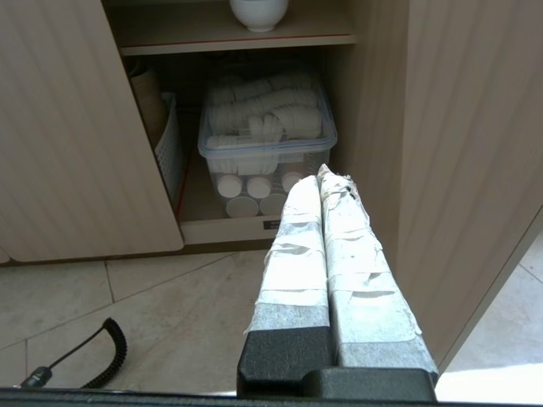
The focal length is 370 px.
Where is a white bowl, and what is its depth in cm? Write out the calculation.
Pixel: (254, 17)
Edge pixels: (235, 16), (283, 16)
Apparent span = 283 - 235 = 48 px
Actual span ≈ 9.0 cm
Distance = focal length · actual span / apparent span = 370 · 9.0 / 48 = 69.4 cm
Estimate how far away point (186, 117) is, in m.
1.188
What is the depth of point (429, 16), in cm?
40.3
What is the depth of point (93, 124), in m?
0.630
